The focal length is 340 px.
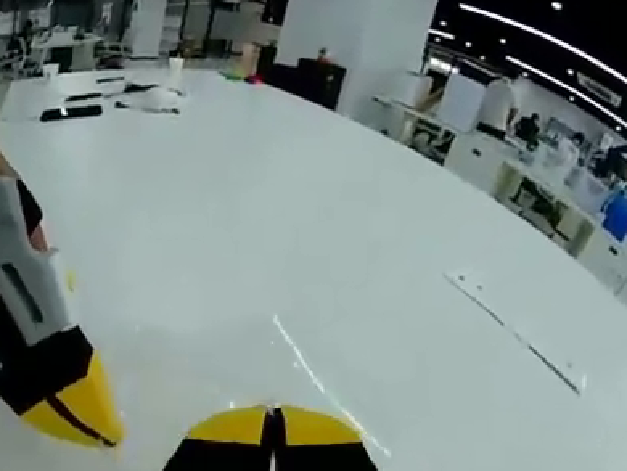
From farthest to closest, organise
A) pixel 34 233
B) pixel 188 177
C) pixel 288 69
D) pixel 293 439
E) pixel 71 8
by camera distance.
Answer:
pixel 71 8 → pixel 288 69 → pixel 188 177 → pixel 34 233 → pixel 293 439

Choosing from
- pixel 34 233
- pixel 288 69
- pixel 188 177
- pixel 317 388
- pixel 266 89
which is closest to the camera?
pixel 34 233

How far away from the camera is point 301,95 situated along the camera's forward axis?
236.7cm

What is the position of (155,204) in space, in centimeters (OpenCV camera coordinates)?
(-21.3, -4.2, 42.4)

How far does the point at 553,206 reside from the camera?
3.401 metres

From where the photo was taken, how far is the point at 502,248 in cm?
65.4

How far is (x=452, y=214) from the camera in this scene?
0.717 m

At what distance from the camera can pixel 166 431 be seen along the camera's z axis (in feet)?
0.643

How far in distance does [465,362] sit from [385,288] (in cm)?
13.8

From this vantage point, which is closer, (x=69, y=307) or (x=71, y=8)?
(x=69, y=307)

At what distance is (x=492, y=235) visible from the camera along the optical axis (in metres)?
0.698

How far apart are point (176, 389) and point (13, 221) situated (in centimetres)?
18.8

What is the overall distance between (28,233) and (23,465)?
0.179m

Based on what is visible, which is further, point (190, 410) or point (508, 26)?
point (508, 26)

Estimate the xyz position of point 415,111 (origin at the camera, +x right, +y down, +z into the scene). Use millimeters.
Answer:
(745, -874, 2239)

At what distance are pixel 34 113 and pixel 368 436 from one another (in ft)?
3.131

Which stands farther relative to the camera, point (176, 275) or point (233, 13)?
point (233, 13)

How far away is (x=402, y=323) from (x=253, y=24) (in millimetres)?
6066

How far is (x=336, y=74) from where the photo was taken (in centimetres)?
233.4

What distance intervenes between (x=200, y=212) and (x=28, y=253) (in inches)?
13.81

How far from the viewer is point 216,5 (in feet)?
15.705

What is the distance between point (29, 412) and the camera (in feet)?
0.333

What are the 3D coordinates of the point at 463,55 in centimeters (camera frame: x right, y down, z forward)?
(276.9, -316.2, 501.9)
